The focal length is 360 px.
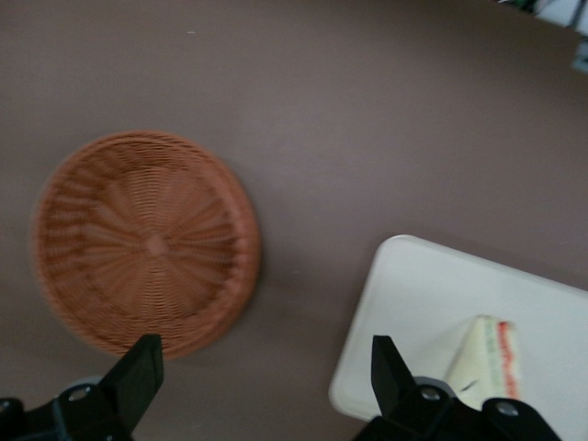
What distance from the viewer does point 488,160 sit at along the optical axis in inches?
18.77

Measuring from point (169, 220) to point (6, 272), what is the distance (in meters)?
0.26

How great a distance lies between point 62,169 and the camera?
0.45 m

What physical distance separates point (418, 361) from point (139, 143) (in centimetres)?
47.4

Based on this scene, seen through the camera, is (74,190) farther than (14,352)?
No

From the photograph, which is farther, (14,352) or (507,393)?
(14,352)

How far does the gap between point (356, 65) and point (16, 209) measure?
1.700 feet

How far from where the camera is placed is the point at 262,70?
1.576 feet

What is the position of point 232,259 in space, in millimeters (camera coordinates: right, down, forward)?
(-86, 46, 483)

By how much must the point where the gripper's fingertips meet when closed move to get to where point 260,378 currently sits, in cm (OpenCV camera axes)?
(-4.0, 16.8, 34.7)

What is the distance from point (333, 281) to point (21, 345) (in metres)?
0.47

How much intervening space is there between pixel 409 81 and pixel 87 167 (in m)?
0.44

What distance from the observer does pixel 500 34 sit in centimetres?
46.5

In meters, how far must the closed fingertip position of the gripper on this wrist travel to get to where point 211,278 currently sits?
0.34

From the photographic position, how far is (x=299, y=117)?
1.584 ft

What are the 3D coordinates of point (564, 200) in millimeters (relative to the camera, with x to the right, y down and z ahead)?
(361, -33, 477)

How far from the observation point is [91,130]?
0.49 m

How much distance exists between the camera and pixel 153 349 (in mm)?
140

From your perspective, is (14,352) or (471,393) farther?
(14,352)

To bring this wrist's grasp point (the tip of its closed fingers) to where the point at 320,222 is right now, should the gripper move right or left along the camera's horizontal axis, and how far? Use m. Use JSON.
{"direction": "right", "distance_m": 0.045}

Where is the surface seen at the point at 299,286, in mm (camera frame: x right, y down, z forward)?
(4, 85, 499)

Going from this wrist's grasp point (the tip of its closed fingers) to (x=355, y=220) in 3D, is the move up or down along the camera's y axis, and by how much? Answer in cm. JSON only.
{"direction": "up", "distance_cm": 5.8}

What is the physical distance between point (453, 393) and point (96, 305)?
50.9 cm

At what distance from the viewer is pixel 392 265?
19.28 inches

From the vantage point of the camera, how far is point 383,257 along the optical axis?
48.9 cm
